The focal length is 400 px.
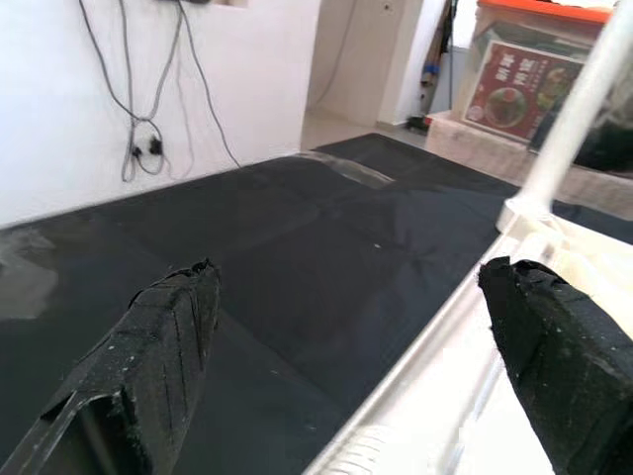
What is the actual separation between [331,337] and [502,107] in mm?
854

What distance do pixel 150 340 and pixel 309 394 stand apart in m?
0.210

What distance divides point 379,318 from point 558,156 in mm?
309

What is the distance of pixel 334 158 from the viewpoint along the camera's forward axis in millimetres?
635

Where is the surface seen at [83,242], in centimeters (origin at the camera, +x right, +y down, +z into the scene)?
(-20.7, 0.7, 35.3)

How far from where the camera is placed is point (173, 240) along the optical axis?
37.7cm

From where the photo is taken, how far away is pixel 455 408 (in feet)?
0.791

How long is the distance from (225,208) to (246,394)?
9.47 inches

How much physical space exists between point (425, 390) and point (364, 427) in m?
0.052

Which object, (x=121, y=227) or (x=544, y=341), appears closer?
(x=544, y=341)

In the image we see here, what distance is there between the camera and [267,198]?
1.580 feet

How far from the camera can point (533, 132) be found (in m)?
0.914

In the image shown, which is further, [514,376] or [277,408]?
[277,408]

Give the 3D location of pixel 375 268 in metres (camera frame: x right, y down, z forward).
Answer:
(0.056, 0.033, 0.393)

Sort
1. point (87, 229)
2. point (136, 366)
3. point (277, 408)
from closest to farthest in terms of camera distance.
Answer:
point (136, 366) < point (277, 408) < point (87, 229)

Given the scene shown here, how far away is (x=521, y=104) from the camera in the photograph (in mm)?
916

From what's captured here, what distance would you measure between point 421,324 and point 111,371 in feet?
0.992

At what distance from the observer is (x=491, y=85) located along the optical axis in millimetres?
947

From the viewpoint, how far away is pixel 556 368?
0.235ft

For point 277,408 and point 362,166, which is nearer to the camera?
point 277,408

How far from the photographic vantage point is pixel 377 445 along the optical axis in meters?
0.210

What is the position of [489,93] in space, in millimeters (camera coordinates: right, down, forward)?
(407, -337, 953)

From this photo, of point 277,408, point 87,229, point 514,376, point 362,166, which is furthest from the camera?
point 362,166
